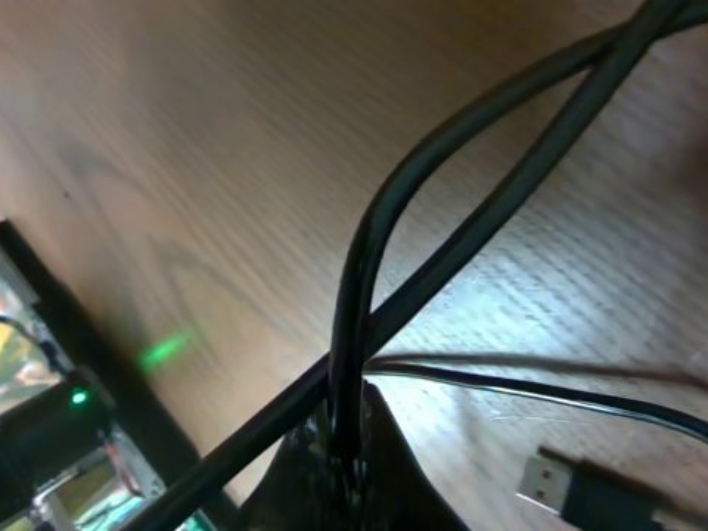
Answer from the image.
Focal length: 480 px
1. Does the spot at (103, 487) fall at a range of less than 18 centimetres from the camera?
[A] No
[B] Yes
A
2. The spot at (226, 359) or the spot at (317, 443): which one is farther away from the camera?
[A] the spot at (317, 443)
[B] the spot at (226, 359)
B
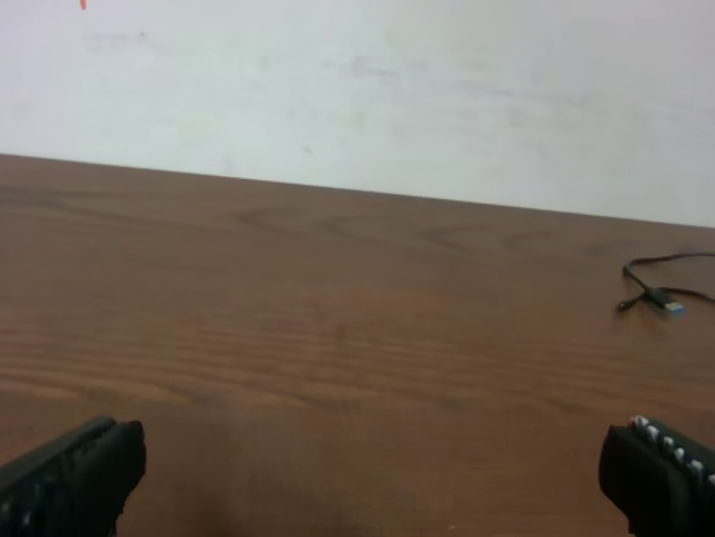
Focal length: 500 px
3. Does the spot at (441, 125) fall at a range of less than 30 centimetres from the camera?
[A] No
[B] Yes
A
4. The spot at (85, 246) or the spot at (273, 193): which one is farther away from the camera?
[A] the spot at (85, 246)
[B] the spot at (273, 193)
B
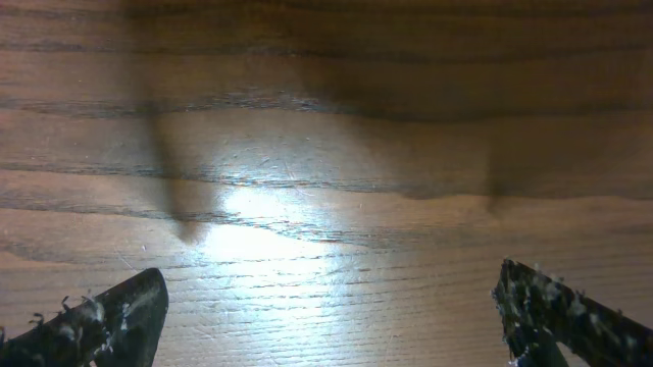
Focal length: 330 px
5. Does the spot at (129, 318) fall at a range of less than 5 centimetres from the camera?
[A] Yes
[B] No
B
6. The spot at (415, 296) or the spot at (357, 165): which one is farther away from the camera?
[A] the spot at (357, 165)
[B] the spot at (415, 296)
B
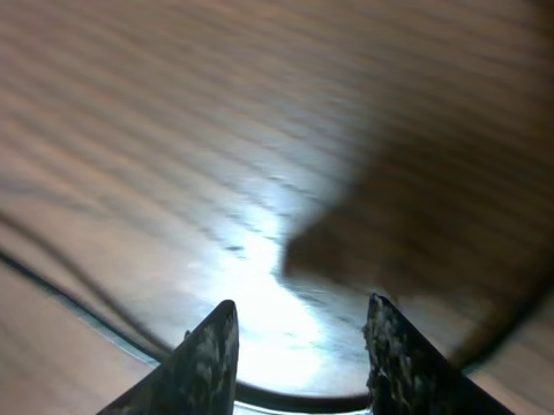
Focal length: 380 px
7. Does the spot at (329, 126) fall at a range of less than 4 centimetres from the camera?
[A] Yes
[B] No
B
